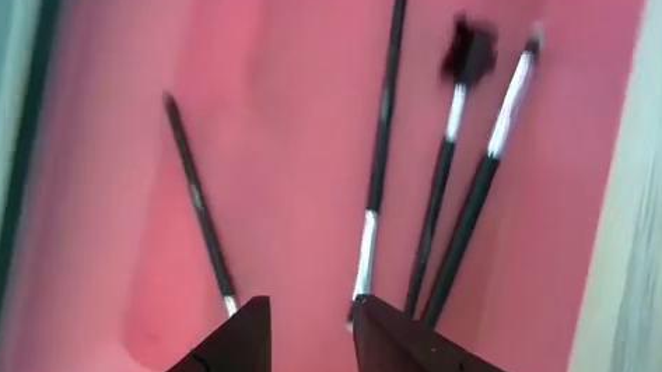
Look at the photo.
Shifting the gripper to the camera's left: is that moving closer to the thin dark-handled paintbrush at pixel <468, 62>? no
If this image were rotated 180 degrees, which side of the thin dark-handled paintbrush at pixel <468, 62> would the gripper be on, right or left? right
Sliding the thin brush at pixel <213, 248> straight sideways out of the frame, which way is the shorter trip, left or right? left
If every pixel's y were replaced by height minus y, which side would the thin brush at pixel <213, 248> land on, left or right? left
